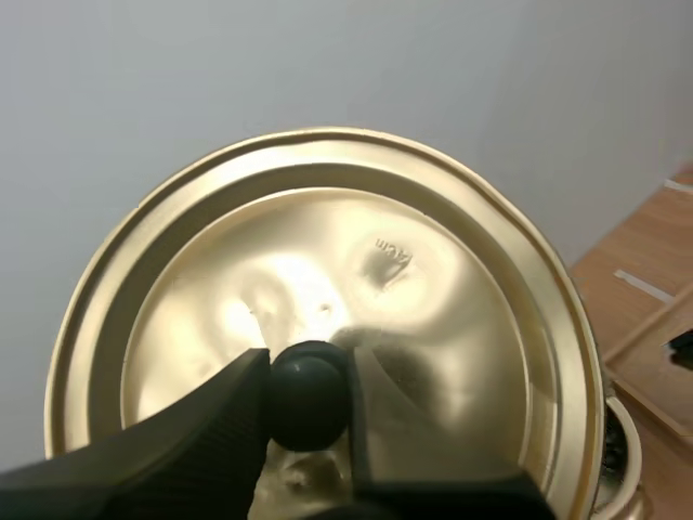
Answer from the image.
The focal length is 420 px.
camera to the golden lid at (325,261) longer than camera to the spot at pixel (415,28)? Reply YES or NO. NO
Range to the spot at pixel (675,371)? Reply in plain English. Around 18.1 inches.
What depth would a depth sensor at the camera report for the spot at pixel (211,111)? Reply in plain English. About 14.1 inches.
